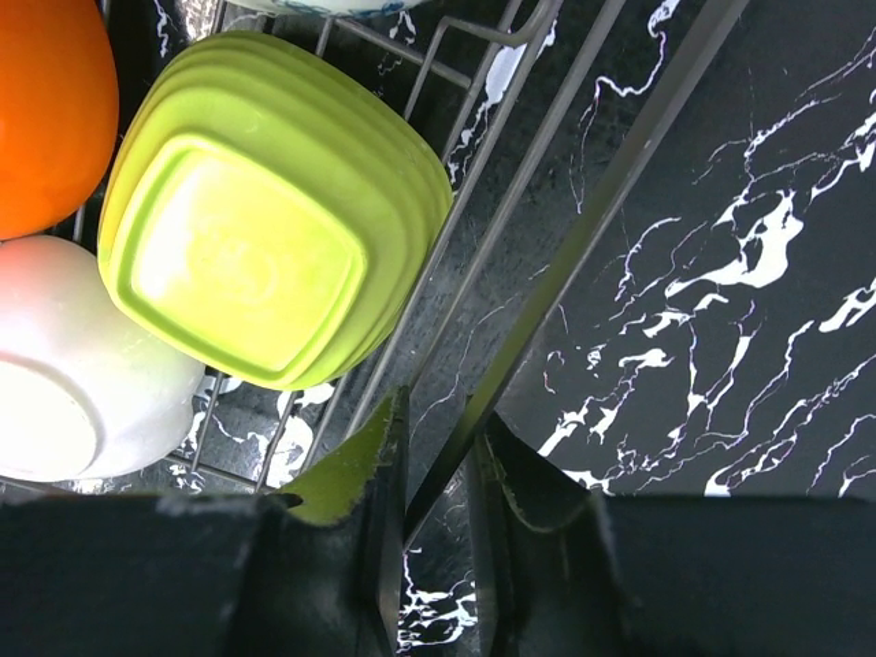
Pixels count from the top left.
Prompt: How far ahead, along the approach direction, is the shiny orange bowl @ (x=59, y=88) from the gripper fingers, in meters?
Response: 0.054 m

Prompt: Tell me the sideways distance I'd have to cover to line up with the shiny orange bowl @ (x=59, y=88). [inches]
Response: 3.8 in to the left

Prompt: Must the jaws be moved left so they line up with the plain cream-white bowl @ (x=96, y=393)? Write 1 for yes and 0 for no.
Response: 1

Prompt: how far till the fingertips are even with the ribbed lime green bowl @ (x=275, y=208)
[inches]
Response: 1.1 in

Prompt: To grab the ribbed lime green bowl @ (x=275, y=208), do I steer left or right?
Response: left

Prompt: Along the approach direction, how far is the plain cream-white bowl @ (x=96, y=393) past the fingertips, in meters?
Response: 0.017 m

